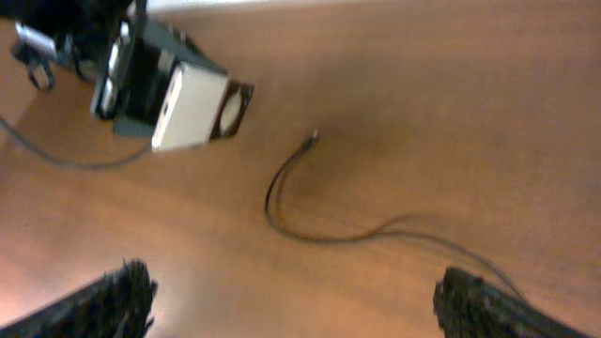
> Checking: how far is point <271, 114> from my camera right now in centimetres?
48.5 cm
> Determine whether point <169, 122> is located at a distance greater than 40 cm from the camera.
No
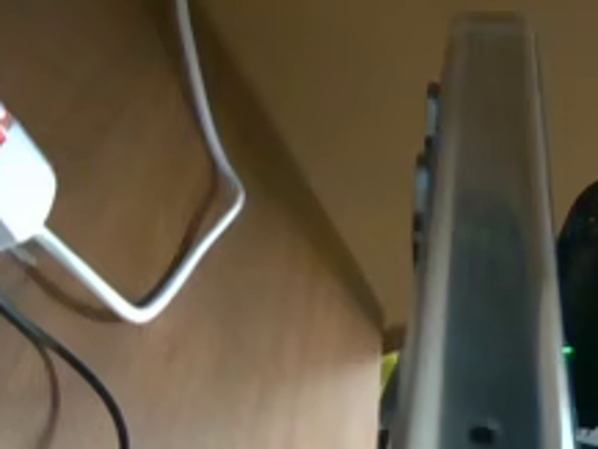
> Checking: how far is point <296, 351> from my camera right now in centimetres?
72.2 cm
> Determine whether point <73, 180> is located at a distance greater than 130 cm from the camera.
No
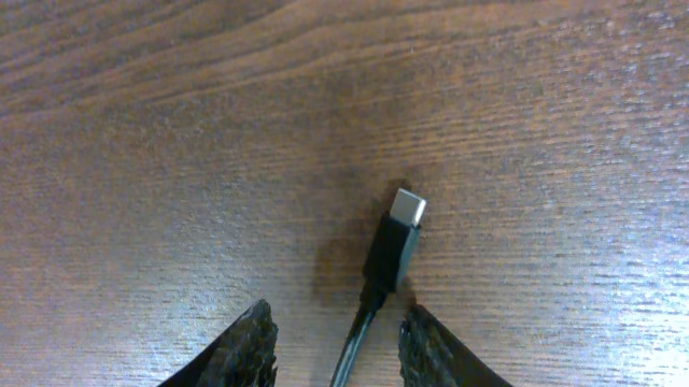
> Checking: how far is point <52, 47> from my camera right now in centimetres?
11.9 cm
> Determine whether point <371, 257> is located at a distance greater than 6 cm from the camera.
Yes
